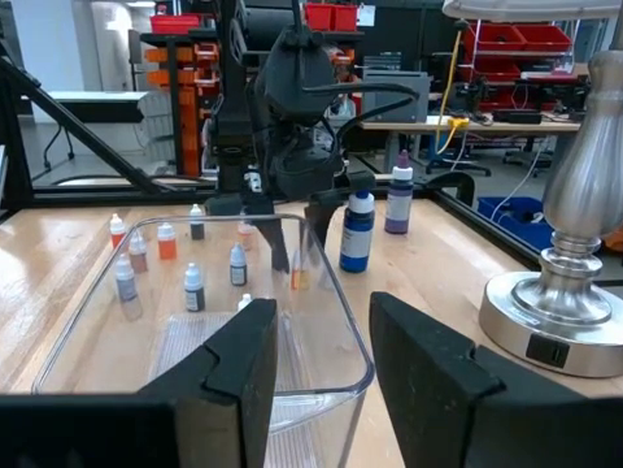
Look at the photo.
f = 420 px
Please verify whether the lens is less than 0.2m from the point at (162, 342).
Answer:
no
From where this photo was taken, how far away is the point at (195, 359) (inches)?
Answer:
Looks like 2.6in.
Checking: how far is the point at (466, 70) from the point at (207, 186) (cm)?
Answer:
They're about 377.1cm apart.
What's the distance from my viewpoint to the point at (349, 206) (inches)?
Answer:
Roughly 19.2in from the viewpoint.
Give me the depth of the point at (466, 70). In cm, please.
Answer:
About 388.4cm from the camera.
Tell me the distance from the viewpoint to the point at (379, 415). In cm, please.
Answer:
It's roughly 30.1cm from the lens.
